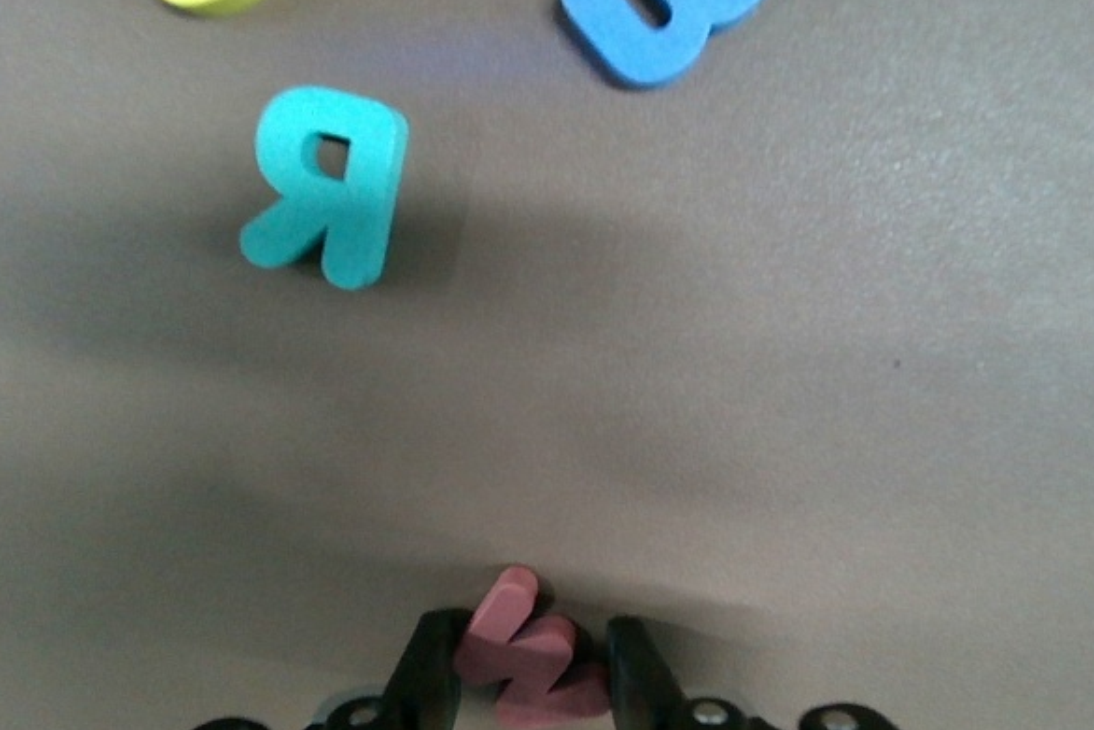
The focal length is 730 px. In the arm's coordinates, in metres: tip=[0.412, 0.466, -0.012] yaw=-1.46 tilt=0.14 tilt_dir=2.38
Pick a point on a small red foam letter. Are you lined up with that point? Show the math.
Small red foam letter: at (527, 659)
Going straight down, the gripper lands at: (537, 646)
Error right in the image ≈ 0.001 m
Error up in the image ≈ 0.008 m
Image right, in the arm's axes = (cos(yaw), sin(yaw)) = (cos(-1.46), sin(-1.46)) = (0.111, -0.994)
Image up, in the arm's axes = (-sin(yaw), cos(yaw)) = (0.994, 0.111)
Move = error right × image right + error up × image up = 0.001 × (0.111, -0.994) + 0.008 × (0.994, 0.111) = (0.008, 0.000) m
Target = tip + move = (0.412, 0.466) + (0.008, 0.000) = (0.420, 0.466) m
Distance to move = √(0.008² + 0.000²) = 0.008 m
Lined up (within 0.02 m)? 0.008 < 0.02, so yes
